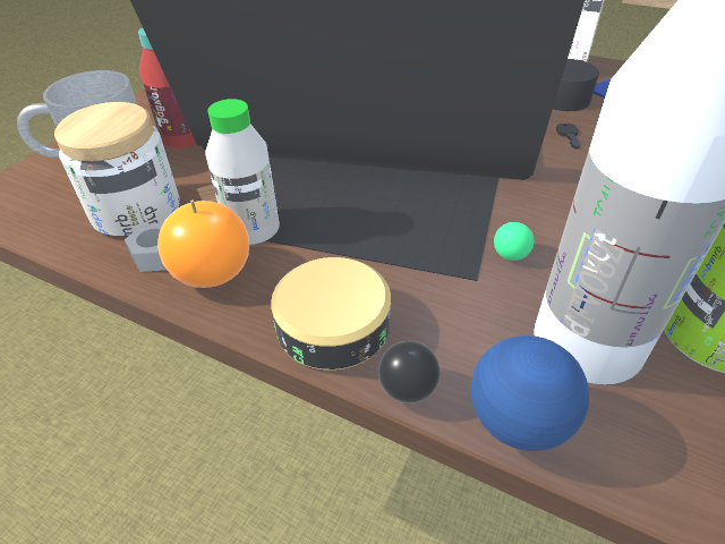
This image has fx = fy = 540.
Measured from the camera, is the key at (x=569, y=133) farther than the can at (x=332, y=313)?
yes
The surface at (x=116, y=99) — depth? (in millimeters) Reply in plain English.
The depth is 504 mm.
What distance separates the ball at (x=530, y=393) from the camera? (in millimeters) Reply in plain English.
Its depth is about 290 mm.
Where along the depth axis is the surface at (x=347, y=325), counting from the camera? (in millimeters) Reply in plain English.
Around 360 mm.
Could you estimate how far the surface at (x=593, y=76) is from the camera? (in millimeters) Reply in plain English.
The depth is 616 mm.
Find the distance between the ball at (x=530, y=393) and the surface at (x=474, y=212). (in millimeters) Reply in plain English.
I'd say 241 mm.
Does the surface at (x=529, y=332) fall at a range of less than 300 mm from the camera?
no
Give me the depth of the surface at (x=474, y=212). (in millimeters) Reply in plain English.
The depth is 499 mm.
